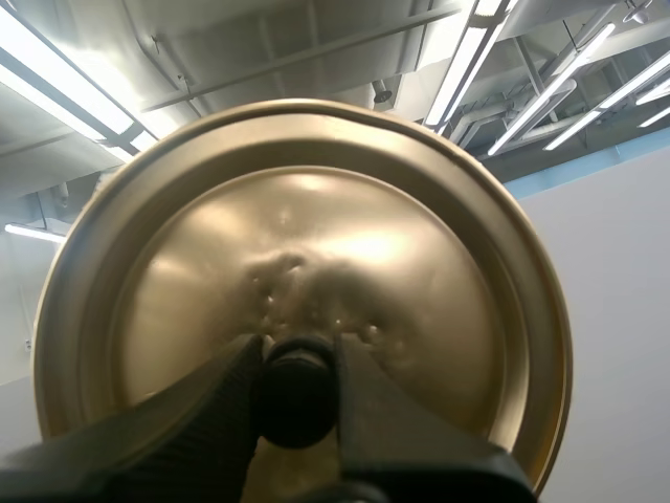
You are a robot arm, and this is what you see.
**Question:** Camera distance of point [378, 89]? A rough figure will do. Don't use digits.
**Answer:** Three hundred thirty-nine centimetres.

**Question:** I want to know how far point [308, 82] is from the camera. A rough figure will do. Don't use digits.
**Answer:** Two hundred fifty-five centimetres.

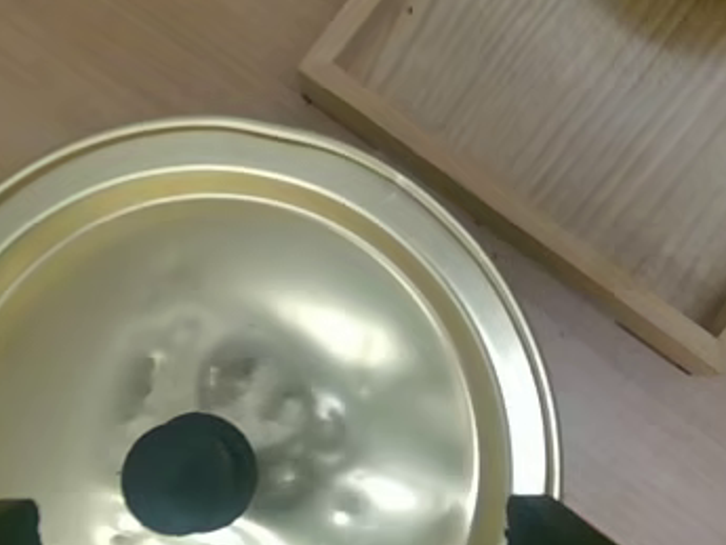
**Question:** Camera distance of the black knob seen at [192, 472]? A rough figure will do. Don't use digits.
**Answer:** Seventeen centimetres.

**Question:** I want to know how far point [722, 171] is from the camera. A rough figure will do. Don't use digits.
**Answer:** Twenty-seven centimetres.

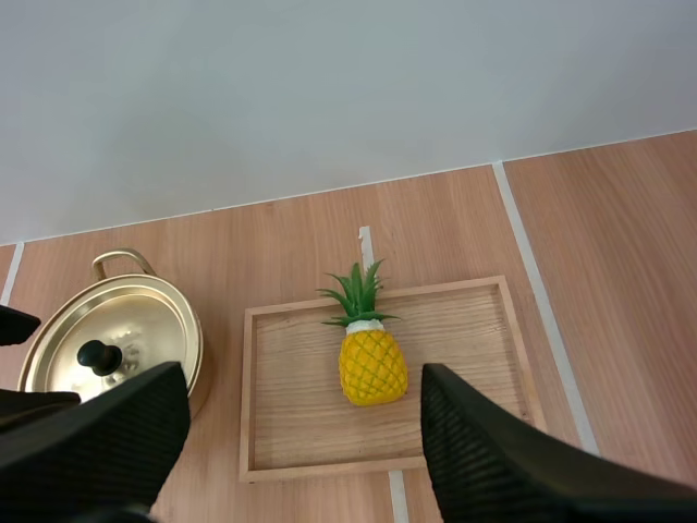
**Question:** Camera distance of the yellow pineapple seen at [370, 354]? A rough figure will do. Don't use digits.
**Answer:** Thirty-five centimetres.

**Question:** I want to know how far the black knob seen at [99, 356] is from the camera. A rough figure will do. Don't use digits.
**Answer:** Thirty-five centimetres.

